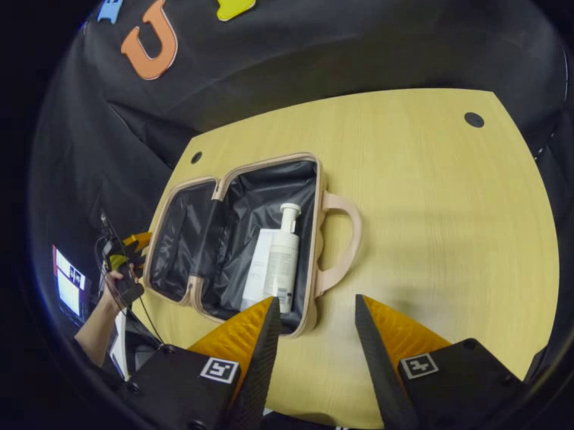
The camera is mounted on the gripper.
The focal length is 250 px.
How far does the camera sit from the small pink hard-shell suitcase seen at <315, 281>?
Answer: approximately 36.3 cm
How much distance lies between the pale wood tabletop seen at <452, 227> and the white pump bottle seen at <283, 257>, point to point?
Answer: approximately 28.2 cm
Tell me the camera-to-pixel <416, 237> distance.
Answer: approximately 36.3 cm
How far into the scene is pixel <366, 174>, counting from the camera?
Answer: approximately 46.3 cm
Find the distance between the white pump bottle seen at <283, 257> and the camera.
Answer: approximately 38.7 cm
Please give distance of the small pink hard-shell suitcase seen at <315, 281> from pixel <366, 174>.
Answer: approximately 25.3 cm
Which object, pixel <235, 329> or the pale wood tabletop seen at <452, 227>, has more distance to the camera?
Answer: the pale wood tabletop seen at <452, 227>
